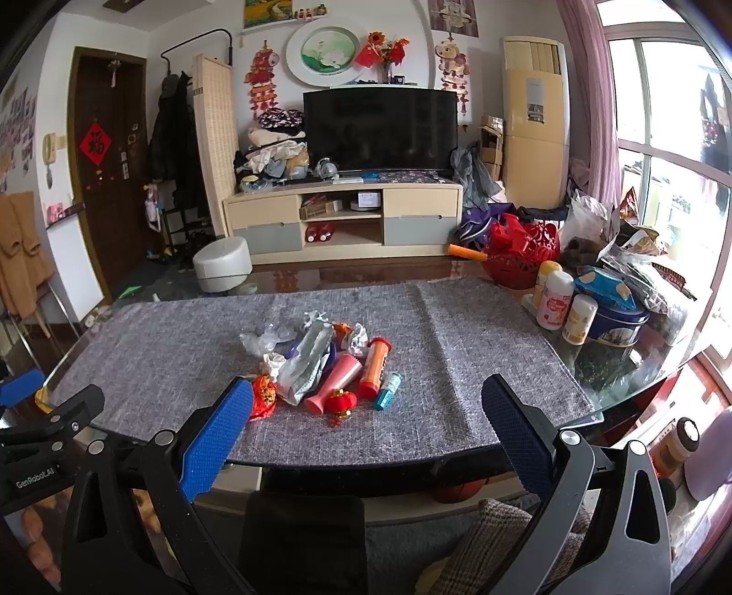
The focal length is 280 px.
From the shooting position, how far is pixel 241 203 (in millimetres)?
1551

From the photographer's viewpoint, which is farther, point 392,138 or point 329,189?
point 392,138

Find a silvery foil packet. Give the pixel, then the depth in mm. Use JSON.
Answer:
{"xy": [304, 364], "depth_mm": 374}

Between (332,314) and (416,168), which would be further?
(416,168)

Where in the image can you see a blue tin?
[616, 321]

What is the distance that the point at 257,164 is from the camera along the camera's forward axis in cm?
163.4

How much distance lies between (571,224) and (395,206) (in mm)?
1120

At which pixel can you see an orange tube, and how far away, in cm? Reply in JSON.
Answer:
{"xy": [375, 373], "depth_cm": 36.0}

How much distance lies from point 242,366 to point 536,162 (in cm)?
199.1

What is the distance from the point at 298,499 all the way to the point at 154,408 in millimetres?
266

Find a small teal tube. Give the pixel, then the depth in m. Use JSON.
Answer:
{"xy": [388, 397], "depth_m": 0.341}

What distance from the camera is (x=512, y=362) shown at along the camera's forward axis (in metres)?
0.39

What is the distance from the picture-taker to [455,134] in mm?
1695

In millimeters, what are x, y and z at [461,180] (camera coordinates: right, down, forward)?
(610, -771, 1611)

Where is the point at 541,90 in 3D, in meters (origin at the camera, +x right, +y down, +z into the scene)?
(1.154, -1.382, 1.176)

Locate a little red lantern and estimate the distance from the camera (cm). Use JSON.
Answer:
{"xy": [342, 403], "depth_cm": 32.0}

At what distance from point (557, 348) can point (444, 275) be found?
316mm

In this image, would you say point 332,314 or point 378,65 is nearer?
point 332,314

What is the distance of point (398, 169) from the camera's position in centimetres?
182.3

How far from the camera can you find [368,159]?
5.861 feet

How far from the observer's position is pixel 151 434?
0.28m

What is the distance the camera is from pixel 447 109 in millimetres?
1608
